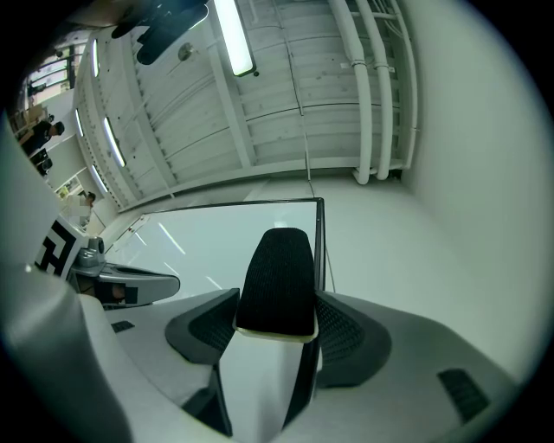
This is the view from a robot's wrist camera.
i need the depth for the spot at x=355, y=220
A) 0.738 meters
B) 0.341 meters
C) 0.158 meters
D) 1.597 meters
A
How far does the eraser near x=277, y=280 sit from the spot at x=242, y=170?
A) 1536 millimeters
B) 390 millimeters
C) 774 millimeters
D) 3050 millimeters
A
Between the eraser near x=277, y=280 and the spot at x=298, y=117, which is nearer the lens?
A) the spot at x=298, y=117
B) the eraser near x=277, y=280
B
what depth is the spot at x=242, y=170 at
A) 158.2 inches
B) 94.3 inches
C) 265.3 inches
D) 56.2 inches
D
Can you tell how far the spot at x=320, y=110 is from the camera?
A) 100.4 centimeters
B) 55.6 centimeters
A
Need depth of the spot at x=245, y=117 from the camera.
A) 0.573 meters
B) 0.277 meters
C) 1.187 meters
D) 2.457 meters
C
